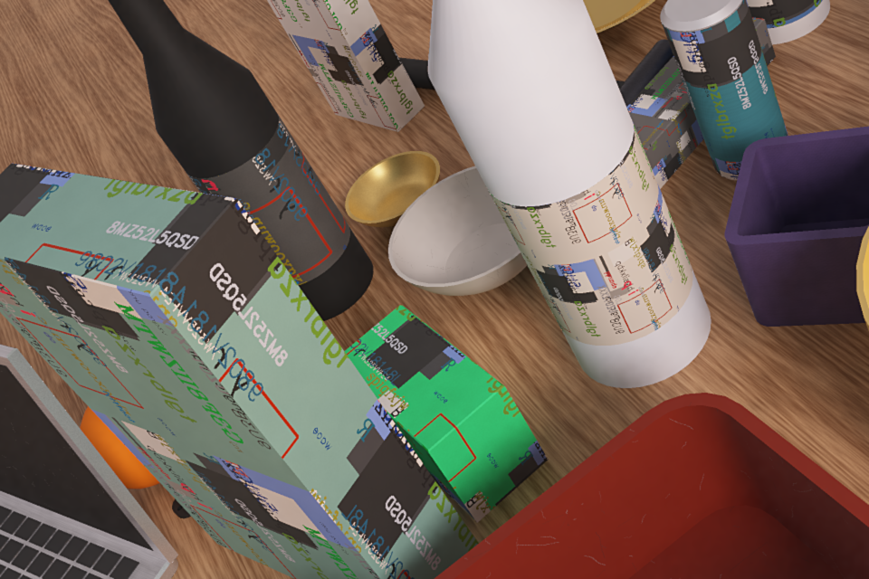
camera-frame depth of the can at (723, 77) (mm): 776
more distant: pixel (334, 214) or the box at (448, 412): pixel (334, 214)
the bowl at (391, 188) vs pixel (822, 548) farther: bowl at (391, 188)
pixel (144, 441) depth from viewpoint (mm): 705
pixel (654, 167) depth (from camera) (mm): 858
